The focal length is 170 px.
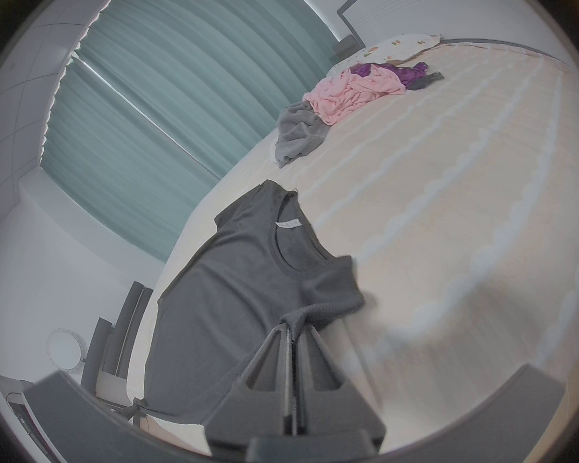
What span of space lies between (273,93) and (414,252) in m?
1.644

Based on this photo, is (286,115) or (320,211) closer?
(320,211)

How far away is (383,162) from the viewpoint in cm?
19.8

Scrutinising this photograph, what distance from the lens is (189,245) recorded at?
0.657 m

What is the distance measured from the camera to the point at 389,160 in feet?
0.632

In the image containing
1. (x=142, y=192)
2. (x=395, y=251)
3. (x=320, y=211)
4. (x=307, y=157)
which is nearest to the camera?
(x=395, y=251)

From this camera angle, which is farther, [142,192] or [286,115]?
[142,192]

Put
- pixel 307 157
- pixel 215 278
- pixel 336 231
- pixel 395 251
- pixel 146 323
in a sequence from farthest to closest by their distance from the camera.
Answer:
pixel 146 323
pixel 307 157
pixel 215 278
pixel 336 231
pixel 395 251

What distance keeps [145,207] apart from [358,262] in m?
2.352

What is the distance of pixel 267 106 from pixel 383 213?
157.3cm

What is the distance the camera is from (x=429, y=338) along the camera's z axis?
78mm

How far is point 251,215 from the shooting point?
0.347 meters

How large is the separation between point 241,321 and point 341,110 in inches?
20.55

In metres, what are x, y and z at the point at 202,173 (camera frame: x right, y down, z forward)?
(-0.870, -0.589, 1.528)

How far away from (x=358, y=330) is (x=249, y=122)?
1.659 metres

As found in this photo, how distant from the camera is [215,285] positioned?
29.1 cm

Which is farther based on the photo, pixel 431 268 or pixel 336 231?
pixel 336 231

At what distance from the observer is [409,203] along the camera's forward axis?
5.66 inches

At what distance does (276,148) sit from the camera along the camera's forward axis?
435 mm

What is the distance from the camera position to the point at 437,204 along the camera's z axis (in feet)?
0.403

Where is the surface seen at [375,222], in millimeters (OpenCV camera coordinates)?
(88, -10, 160)

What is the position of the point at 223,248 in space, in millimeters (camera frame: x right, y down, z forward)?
(-147, 37, 359)

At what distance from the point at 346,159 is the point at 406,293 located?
0.732ft
